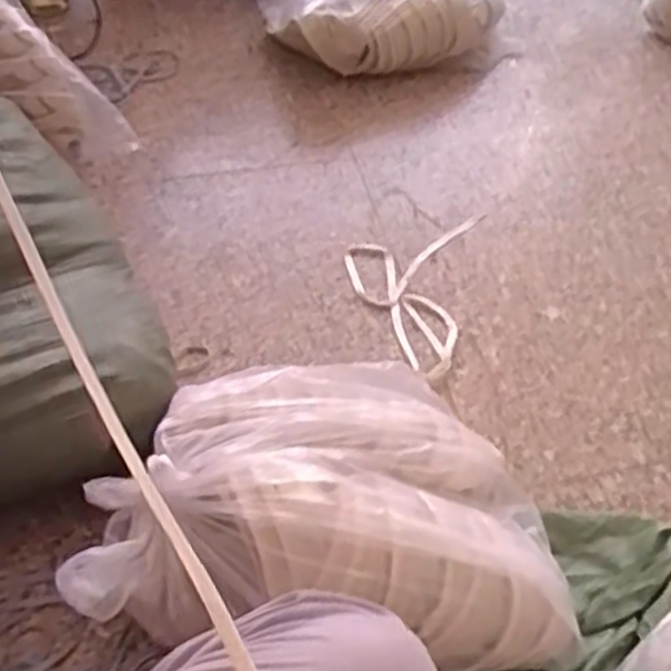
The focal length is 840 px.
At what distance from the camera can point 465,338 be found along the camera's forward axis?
111.5cm

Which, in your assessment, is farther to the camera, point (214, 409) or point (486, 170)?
point (486, 170)

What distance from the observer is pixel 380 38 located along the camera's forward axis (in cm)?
139.8

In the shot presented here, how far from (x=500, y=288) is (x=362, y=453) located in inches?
17.85

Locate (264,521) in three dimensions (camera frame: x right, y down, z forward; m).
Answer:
(-0.060, 0.155, 0.709)

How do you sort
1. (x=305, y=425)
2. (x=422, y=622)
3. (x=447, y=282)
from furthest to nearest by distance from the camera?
(x=447, y=282) > (x=305, y=425) > (x=422, y=622)

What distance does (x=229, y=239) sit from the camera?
3.944 feet

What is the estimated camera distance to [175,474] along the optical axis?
75.1 centimetres

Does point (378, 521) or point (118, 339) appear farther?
point (118, 339)

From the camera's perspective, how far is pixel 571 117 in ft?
4.809

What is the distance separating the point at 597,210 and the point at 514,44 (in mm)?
482

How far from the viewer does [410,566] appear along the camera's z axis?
0.709 m

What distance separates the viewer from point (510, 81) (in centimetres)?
153.1

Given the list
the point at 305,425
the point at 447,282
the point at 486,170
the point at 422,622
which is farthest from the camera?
the point at 486,170

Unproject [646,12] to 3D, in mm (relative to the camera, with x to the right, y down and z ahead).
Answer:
(582, -605, 1575)

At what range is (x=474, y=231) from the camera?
1238 mm

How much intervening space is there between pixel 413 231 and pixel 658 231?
1.214 ft

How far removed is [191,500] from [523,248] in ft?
2.244

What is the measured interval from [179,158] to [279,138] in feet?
0.537

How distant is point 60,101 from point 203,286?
31.1 cm

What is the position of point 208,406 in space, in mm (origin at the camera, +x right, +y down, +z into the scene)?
(-122, 68, 808)

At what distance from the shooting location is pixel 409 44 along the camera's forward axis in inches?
56.76

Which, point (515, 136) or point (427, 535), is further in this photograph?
point (515, 136)
